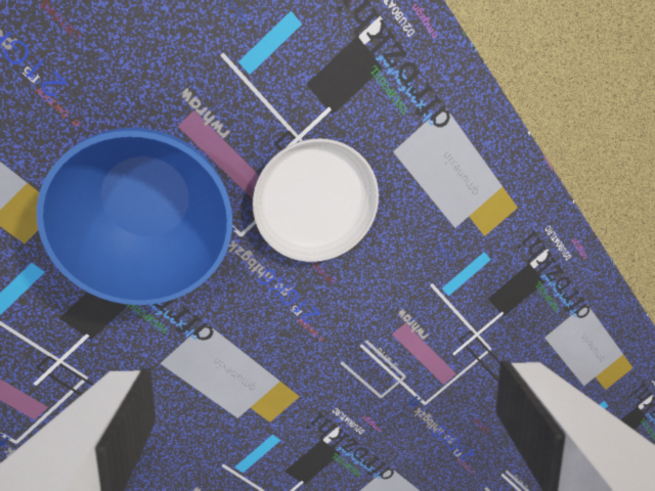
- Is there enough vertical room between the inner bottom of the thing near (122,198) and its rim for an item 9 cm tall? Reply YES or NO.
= NO
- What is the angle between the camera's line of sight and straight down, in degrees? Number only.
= 26
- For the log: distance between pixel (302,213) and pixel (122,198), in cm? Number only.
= 10
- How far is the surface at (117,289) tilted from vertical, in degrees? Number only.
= 5
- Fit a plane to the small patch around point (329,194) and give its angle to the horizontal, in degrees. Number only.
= 0
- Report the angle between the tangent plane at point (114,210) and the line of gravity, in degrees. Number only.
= 90
